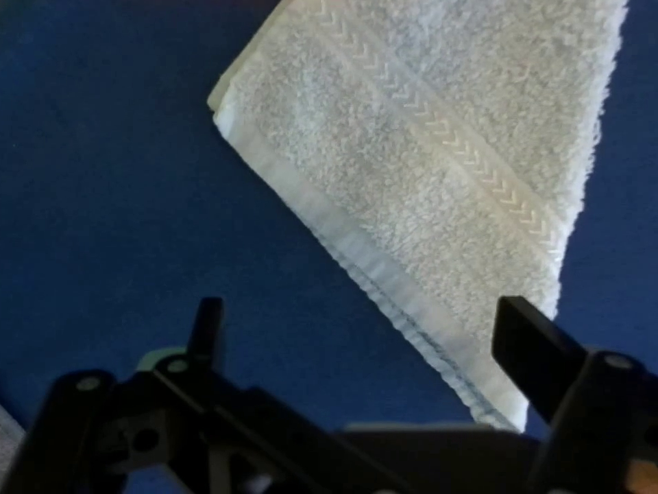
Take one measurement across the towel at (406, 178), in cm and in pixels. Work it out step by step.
Real size: about 15.3 cm
Opposite edges: (226, 139), (576, 216)
Size in the image = sqrt((576 - 226)^2 + (216 - 139)^2) = 358 px
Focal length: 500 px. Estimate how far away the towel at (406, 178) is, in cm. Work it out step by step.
Distance = focal length * real size / size in the image = 500 * 15.3 / 358 = 21.4 cm
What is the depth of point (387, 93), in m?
0.207
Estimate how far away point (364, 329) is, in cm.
25.1
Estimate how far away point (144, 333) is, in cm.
27.1
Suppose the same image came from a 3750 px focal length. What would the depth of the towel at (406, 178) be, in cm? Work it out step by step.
Distance = focal length * real size / size in the image = 3750 * 15.3 / 358 = 160.3 cm
